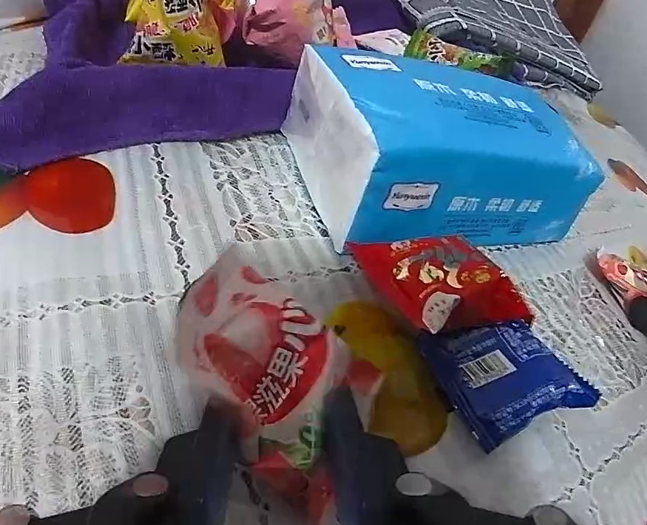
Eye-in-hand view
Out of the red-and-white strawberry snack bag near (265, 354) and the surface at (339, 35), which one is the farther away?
It would be the surface at (339, 35).
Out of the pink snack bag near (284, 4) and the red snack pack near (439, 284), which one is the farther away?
It would be the pink snack bag.
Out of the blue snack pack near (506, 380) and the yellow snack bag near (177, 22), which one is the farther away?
It would be the yellow snack bag.
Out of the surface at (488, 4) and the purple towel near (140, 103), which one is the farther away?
It would be the surface at (488, 4).
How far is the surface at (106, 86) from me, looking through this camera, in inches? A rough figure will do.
I'd estimate 7 in.
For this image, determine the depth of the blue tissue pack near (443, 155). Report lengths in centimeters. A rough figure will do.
Looks like 17 cm.
